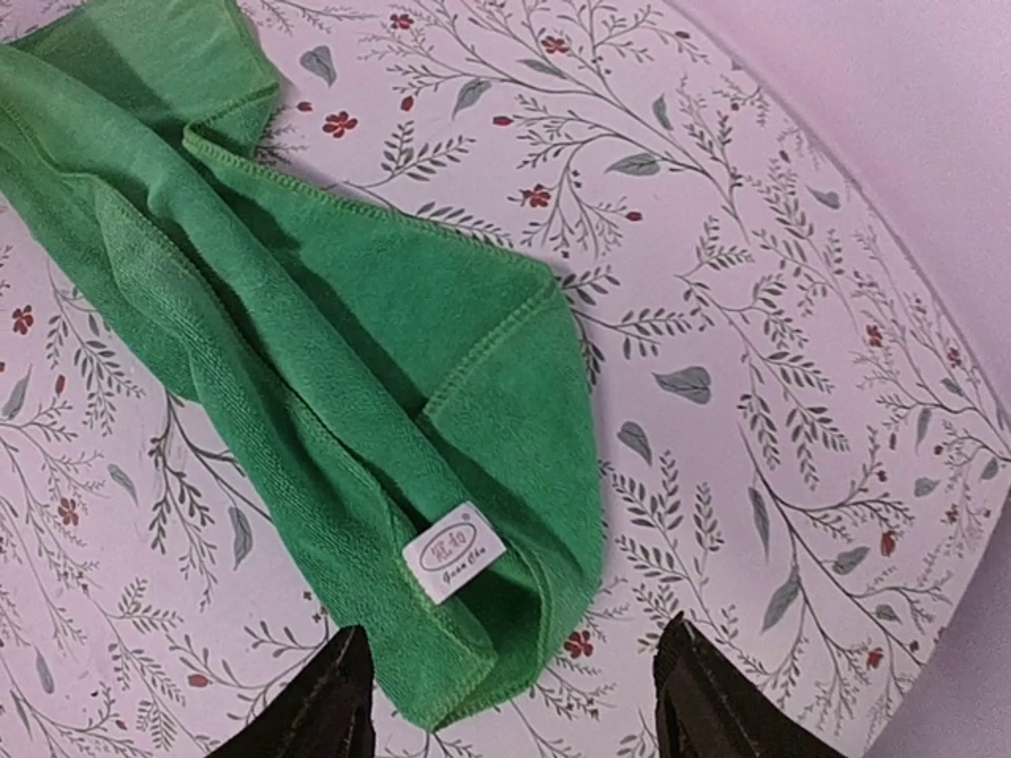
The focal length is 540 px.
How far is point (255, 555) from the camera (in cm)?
20.9
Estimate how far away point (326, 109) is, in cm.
24.4
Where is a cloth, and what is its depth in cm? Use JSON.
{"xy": [321, 717], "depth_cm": 6.6}
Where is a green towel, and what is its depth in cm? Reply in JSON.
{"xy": [384, 363], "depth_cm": 22.6}
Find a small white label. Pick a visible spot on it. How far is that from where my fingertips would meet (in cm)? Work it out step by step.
Where the fingertips would meet: pixel (514, 650), depth ≈ 9.3 cm
Small white label: pixel (458, 545), depth ≈ 19.4 cm
Forward = object depth - fingertip depth = 19.4 - 9.3 = 10.1 cm
Right of the fingertips ≈ -1.9 cm
Down from the fingertips ≈ 1.1 cm
Straight-line distance = √(forward² + right² + down²) = √(10.1² + (-1.9)² + 1.1²) = 10.3 cm
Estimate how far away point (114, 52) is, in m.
0.230
